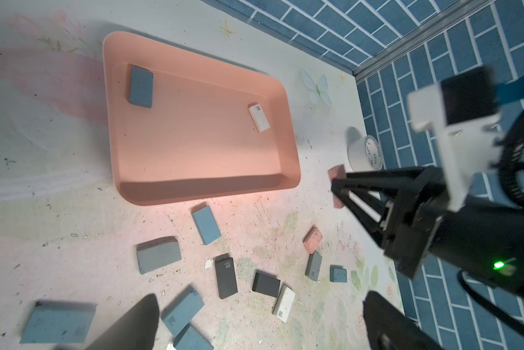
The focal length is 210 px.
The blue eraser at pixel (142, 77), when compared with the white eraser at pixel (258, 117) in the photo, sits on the left.
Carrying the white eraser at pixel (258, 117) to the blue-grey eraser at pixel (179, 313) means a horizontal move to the left in the frame.
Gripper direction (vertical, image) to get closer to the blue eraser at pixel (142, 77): up.
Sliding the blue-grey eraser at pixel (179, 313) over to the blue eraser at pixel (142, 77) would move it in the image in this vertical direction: up.
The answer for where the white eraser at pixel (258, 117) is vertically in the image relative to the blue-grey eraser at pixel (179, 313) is up.
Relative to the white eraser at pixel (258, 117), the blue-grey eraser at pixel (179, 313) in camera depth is closer.
